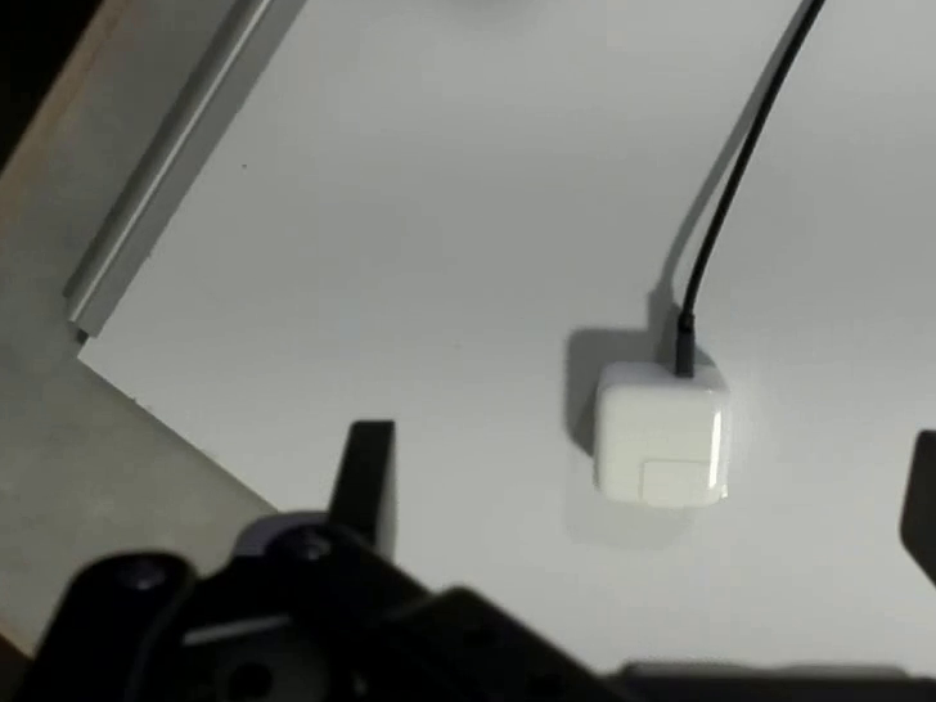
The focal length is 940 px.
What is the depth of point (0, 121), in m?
1.128
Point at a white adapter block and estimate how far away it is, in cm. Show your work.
Pixel: (657, 412)
Edges: (659, 505), (665, 369)
Apparent span = sqrt((665 - 659)^2 + (505 - 369)^2) = 136 px
Real span: about 4.8 cm
Depth = focal length * real span / apparent span = 940 * 4.8 / 136 = 33.2 cm
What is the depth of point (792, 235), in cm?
32.7
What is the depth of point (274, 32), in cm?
33.4
